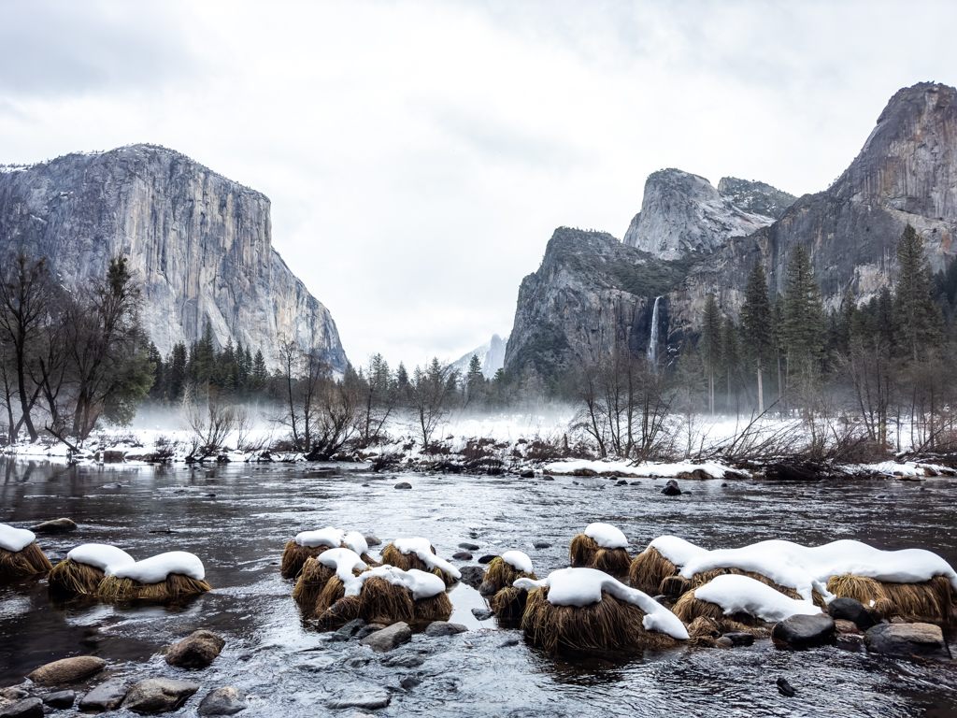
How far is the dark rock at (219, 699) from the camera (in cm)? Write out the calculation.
Edge pixels: (197, 708), (246, 703)
Real size ≈ 37.3 cm
Size in pixels = √((246 − 197)² + (708 − 703)²) = 49 px
Focal length ≈ 560 px
Depth = focal length × real size / size in pixels = 560 × 37.3 / 49 = 426.3 cm
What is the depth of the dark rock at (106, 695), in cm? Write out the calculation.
Edge pixels: (78, 704), (128, 689)
Real size ≈ 39.7 cm
Size in pixels = √((128 − 78)² + (704 − 689)²) = 52 px
Depth = focal length × real size / size in pixels = 560 × 39.7 / 52 = 427.5 cm
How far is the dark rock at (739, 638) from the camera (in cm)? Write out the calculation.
Edge pixels: (719, 639), (755, 639)
Real size ≈ 36.4 cm
Size in pixels = 755 − 719 = 36 px
Depth = focal length × real size / size in pixels = 560 × 36.4 / 36 = 566.2 cm
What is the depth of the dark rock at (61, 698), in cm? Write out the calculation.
Edge pixels: (42, 701), (75, 698)
Real size ≈ 25.0 cm
Size in pixels = √((75 − 42)² + (701 − 698)²) = 33 px
Depth = focal length × real size / size in pixels = 560 × 25.0 / 33 = 424.2 cm
